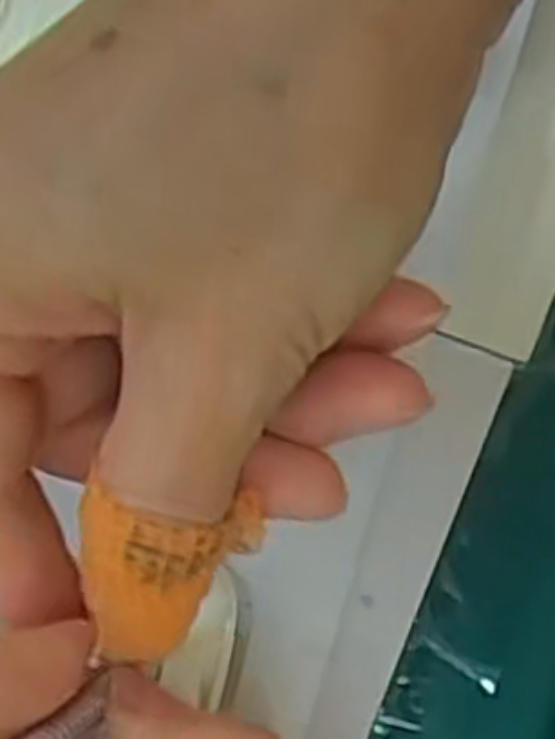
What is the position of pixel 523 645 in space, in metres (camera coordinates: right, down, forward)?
(0.048, 0.053, 0.230)

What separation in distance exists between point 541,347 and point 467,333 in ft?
0.051

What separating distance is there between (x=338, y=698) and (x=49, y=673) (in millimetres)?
79

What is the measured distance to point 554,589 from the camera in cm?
23.7

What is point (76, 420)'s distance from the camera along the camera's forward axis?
180 mm

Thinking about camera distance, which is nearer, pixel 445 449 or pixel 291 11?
pixel 291 11

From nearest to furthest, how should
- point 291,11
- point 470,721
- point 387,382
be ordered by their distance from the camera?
point 291,11
point 387,382
point 470,721

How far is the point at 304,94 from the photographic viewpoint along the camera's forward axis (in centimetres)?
12.8

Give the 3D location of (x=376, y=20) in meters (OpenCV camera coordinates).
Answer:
(0.011, -0.039, 0.128)

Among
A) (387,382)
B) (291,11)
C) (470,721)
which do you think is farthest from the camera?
(470,721)

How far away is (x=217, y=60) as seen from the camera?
0.128 metres

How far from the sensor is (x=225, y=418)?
153 millimetres

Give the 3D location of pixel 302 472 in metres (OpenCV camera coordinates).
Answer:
(0.004, 0.015, 0.175)

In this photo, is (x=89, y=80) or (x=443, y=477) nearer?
(x=89, y=80)

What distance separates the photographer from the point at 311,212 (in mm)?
137

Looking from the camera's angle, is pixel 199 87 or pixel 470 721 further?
pixel 470 721

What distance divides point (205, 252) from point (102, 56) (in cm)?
2.6

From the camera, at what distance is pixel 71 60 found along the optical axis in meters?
0.137

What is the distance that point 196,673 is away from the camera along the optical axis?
20.2 cm

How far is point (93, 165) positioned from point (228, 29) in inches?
0.86

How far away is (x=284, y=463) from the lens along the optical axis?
175 mm

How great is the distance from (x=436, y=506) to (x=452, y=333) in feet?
0.119

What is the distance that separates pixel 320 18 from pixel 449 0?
0.62 inches
